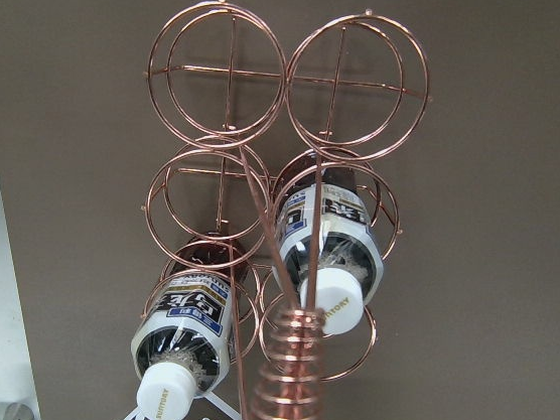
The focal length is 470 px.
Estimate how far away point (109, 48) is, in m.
0.402
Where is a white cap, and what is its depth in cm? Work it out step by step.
Pixel: (165, 394)
Edges: (141, 382), (191, 402)
Size in the image = √((191 - 141)² + (402 - 382)²) = 54 px
Physical size ≈ 3.2 cm
Depth = focal length · physical size / size in the image = 470 · 3.2 / 54 = 27.9 cm
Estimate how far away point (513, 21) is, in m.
0.382
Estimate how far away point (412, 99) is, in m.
0.408
